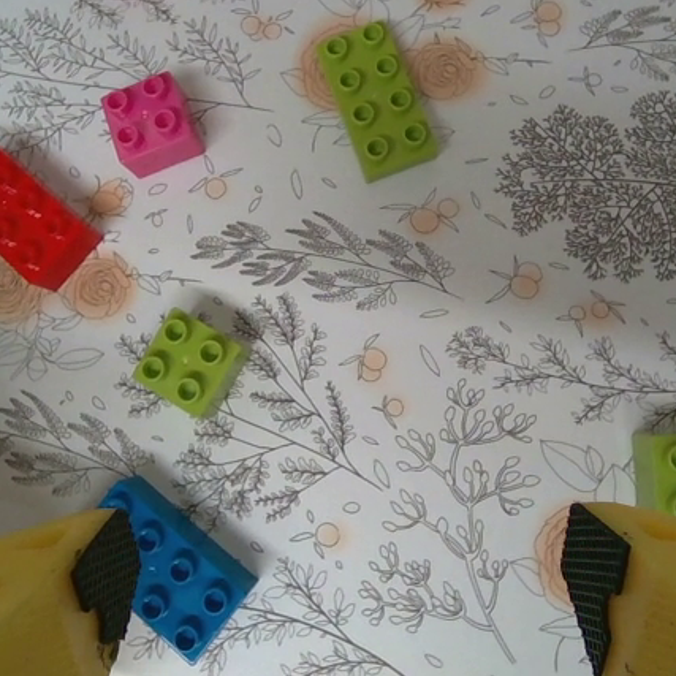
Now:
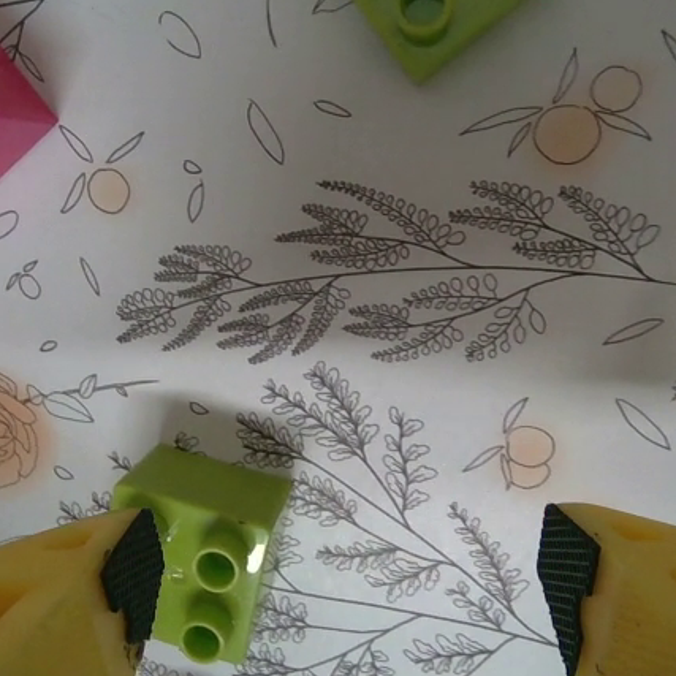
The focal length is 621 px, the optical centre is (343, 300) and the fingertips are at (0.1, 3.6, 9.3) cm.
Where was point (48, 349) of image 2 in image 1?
[153, 252]
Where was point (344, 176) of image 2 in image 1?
[325, 211]
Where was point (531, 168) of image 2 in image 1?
[406, 230]
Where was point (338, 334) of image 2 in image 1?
[299, 281]
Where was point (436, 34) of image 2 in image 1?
[379, 160]
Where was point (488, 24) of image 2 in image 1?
[402, 167]
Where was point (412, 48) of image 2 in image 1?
[368, 164]
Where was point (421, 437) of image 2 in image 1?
[323, 342]
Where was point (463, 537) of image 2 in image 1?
[329, 401]
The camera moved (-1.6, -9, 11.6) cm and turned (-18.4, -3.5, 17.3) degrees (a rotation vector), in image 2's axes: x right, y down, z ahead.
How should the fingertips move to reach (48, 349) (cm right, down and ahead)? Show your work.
In image 1: (153, 252)
Lens distortion: small
Without the rotation = (153, 252) rotated by (18.4, 3.5, -17.3) degrees = (146, 103)
Parallax in y = 103 - 349 = -246 px
Pixels from centre = 103 - 300 = -197 px
Depth = (focal length * move down - pixels from centre * move ahead) / parallax = (621 * (-9) - (-197) * 11.6) / (-246) = (-5589 - (-2285.2)) / (-246) = -3303.8 / (-246) = 13.4 cm
Right of the camera = (x - centre x) * depth / focal length = (48 - 343) * 13.4 / 621 = -6.4 cm
Down from the camera = (y - centre y) * depth / focal length = (349 - 300) * 13.4 / 621 = 1.1 cm
From the fingertips = (right, down, depth) - fingertips = (-6.4, 1.1, 13.4) - (0.1, 3.6, 9.3) = (-6.5, -2.5, 4.1) cm
Would closing now pinch that exact spot? no
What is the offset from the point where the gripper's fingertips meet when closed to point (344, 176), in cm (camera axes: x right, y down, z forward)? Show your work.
In image 1: (325, 211)
Lens distortion: small
Without the rotation = (325, 211) rotated by (18.4, 3.5, -17.3) degrees = (302, -2)
Parallax in y = -2 - 176 = -178 px
Pixels from centre = -2 - 300 = -302 px
Depth = (focal length * move down - pixels from centre * move ahead) / parallax = (621 * (-9) - (-302) * 11.6) / (-178) = (-5589 - (-3503.2)) / (-178) = -2085.8 / (-178) = 11.7 cm
Right of the camera = (x - centre x) * depth / focal length = (344 - 343) * 11.7 / 621 = 0.0 cm
Down from the camera = (y - centre y) * depth / focal length = (176 - 300) * 11.7 / 621 = -2.3 cm
From the fingertips = (right, down, depth) - fingertips = (0.0, -2.3, 11.7) - (0.1, 3.6, 9.3) = (-0.1, -5.9, 2.4) cm
Would closing now pinch that exact spot? no
